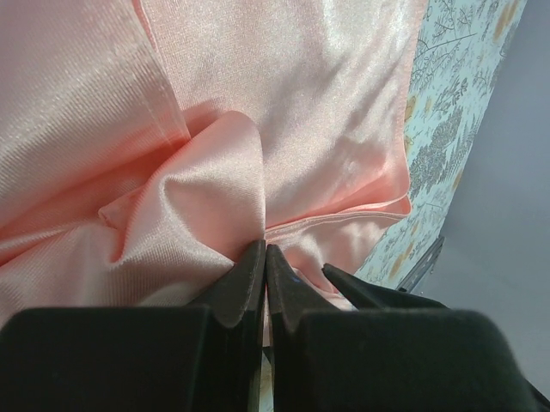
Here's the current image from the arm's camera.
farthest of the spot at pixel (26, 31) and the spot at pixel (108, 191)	spot at pixel (108, 191)
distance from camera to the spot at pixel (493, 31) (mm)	362
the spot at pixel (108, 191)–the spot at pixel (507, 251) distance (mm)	690
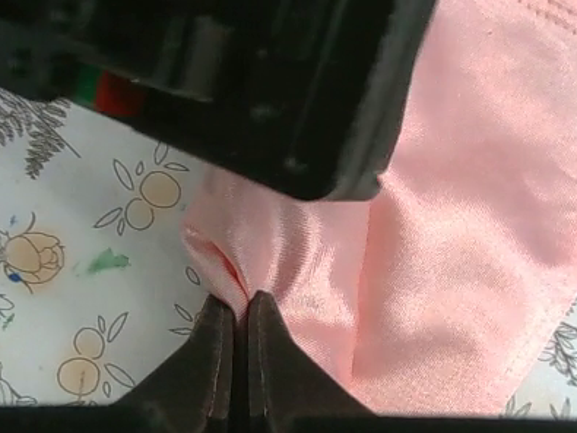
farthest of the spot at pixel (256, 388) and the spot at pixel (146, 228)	spot at pixel (146, 228)
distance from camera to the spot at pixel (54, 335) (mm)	167
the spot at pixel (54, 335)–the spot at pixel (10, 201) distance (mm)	44
